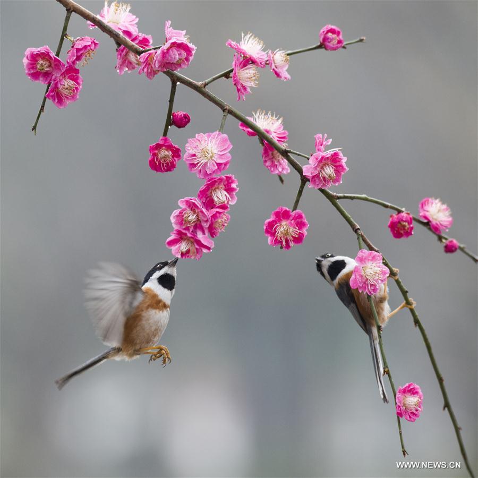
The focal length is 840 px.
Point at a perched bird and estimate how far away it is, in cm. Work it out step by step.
Position in the image: (359, 305)
Edge pixels: (332, 254), (387, 401)
Size in pixels = sqrt((387 - 332)^2 + (401 - 254)^2) = 157 px
True size: about 10.9 cm
Depth = focal length * true size / size in pixels = 840 * 10.9 / 157 = 58.3 cm
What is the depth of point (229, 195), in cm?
42.4
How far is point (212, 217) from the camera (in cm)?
41.6
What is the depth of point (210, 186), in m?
0.421
